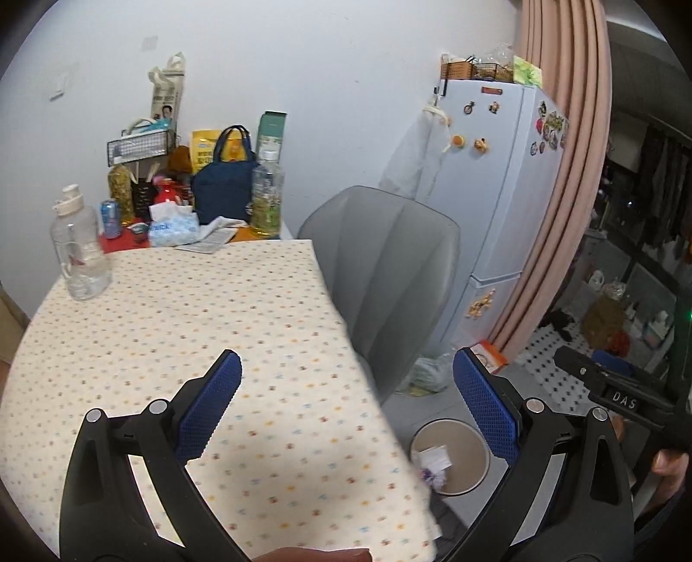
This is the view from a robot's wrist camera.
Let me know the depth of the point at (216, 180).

Close to 64.0 centimetres.

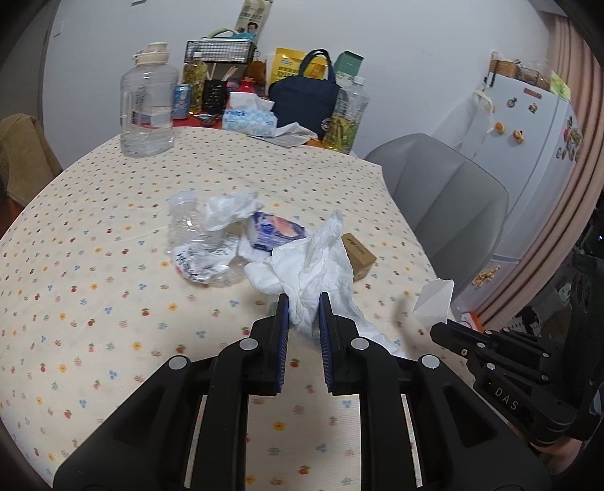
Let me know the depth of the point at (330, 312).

Close to 9.9 centimetres.

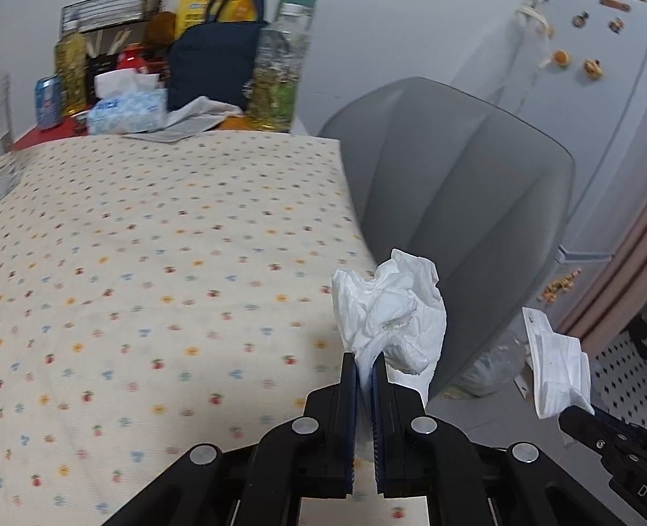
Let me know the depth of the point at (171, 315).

Close to 21.6 centimetres.

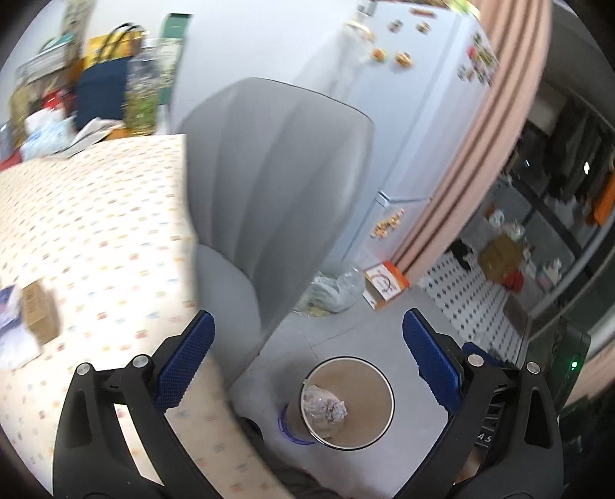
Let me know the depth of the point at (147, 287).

Close to 18.0 centimetres.

